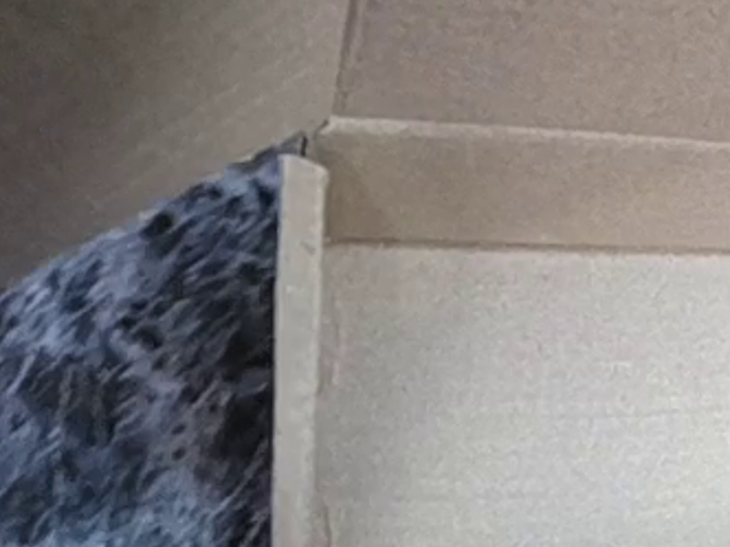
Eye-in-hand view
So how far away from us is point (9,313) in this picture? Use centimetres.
around 14.6 cm
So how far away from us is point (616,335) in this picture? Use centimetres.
around 15.3 cm
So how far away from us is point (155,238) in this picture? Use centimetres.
around 14.9 cm
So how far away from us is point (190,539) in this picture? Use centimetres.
around 14.3 cm
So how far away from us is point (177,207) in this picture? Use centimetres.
around 15.0 cm
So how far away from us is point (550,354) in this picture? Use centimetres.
around 15.1 cm
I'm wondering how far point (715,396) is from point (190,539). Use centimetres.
around 11.6 cm
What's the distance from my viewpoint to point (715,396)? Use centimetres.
around 15.5 cm
